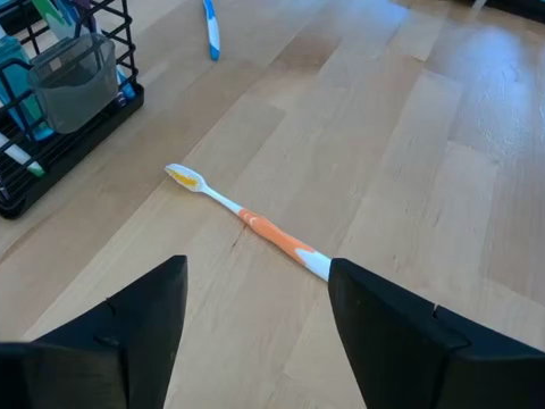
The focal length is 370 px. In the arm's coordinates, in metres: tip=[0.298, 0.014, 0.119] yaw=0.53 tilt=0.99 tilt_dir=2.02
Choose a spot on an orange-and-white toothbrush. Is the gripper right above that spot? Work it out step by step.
Orange-and-white toothbrush: pixel (254, 222)
Spot straight below the gripper: (215, 374)
Gap right in the picture ~ 0.027 m
Gap up in the picture ~ 0.103 m
Picture right, in the arm's axes = (cos(yaw), sin(yaw)) = (cos(0.53), sin(0.53)) = (0.863, 0.506)
Picture up, in the arm's axes = (-sin(yaw), cos(yaw)) = (-0.506, 0.863)
Move = gap right * picture right + gap up * picture up = 0.027 * (0.863, 0.506) + 0.103 * (-0.506, 0.863) = (-0.029, 0.103) m
Target = tip + move = (0.298, 0.014) + (-0.029, 0.103) = (0.269, 0.117) m
Length of the move = sqrt((-0.029)**2 + 0.103**2) = 0.107 m
Lined up (within 0.02 m)? 0.107 >= 0.02, so no
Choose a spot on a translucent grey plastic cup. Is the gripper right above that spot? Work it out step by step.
Translucent grey plastic cup: pixel (74, 84)
Spot straight below the gripper: (215, 374)
Gap right in the picture ~ -0.099 m
Gap up in the picture ~ 0.148 m
Picture right, in the arm's axes = (cos(yaw), sin(yaw)) = (cos(0.53), sin(0.53)) = (0.863, 0.506)
Picture up, in the arm's axes = (-sin(yaw), cos(yaw)) = (-0.506, 0.863)
Move = gap right * picture right + gap up * picture up = -0.099 * (0.863, 0.506) + 0.148 * (-0.506, 0.863) = (-0.160, 0.078) m
Target = tip + move = (0.298, 0.014) + (-0.160, 0.078) = (0.138, 0.092) m
Length of the move = sqrt((-0.160)**2 + 0.078**2) = 0.178 m
Lined up (within 0.02 m)? 0.178 >= 0.02, so no
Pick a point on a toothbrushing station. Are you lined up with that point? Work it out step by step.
Toothbrushing station: pixel (28, 170)
Spot straight below the gripper: (215, 374)
Gap right in the picture ~ -0.138 m
Gap up in the picture ~ 0.127 m
Picture right, in the arm's axes = (cos(yaw), sin(yaw)) = (cos(0.53), sin(0.53)) = (0.863, 0.506)
Picture up, in the arm's axes = (-sin(yaw), cos(yaw)) = (-0.506, 0.863)
Move = gap right * picture right + gap up * picture up = -0.138 * (0.863, 0.506) + 0.127 * (-0.506, 0.863) = (-0.183, 0.040) m
Target = tip + move = (0.298, 0.014) + (-0.183, 0.040) = (0.115, 0.054) m
Length of the move = sqrt((-0.183)**2 + 0.040**2) = 0.187 m
Lined up (within 0.02 m)? 0.187 >= 0.02, so no
